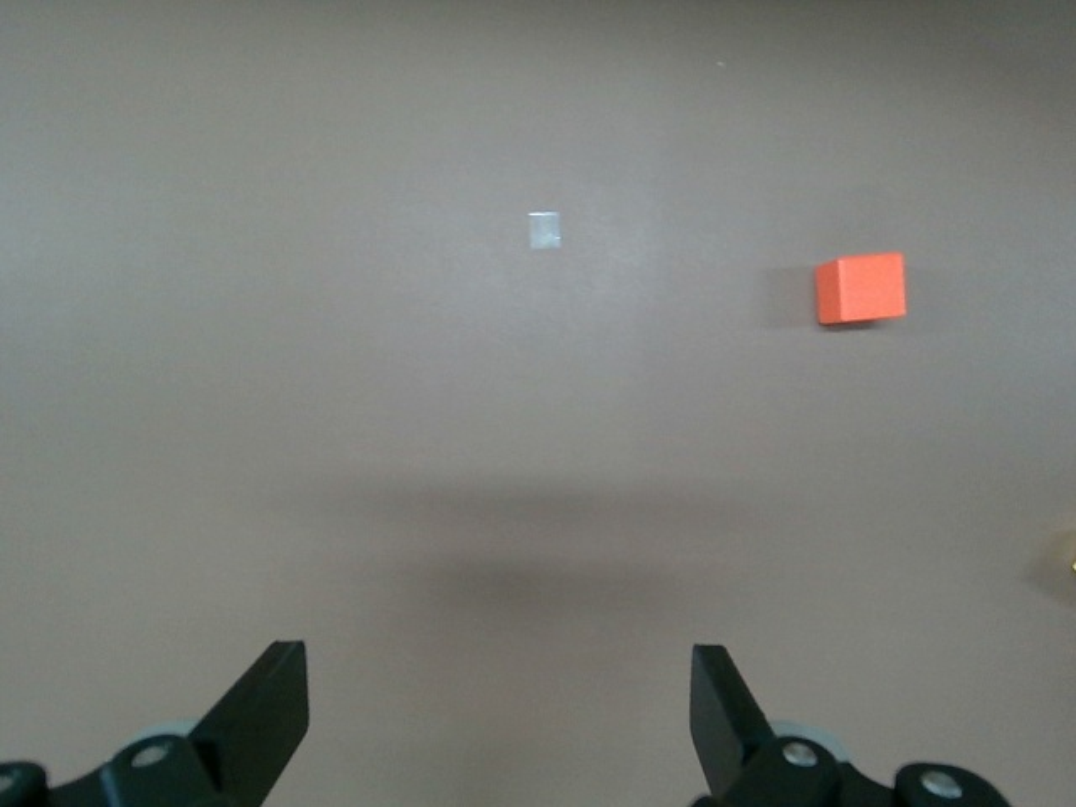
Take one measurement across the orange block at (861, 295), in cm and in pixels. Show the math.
Actual span ≈ 4.9 cm
Opposite edges: (858, 256), (863, 320)
Span in pixels = √((863 - 858)² + (320 - 256)²) = 64 px
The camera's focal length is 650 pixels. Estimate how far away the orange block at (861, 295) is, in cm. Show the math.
Distance from the camera = focal length × actual span / span in pixels = 650 × 4.9 / 64 = 49.8 cm
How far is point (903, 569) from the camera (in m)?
0.563
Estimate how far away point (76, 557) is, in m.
0.582
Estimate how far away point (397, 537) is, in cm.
57.2
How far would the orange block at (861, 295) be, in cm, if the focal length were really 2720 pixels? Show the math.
Distance from the camera = focal length × actual span / span in pixels = 2720 × 4.9 / 64 = 208.3 cm
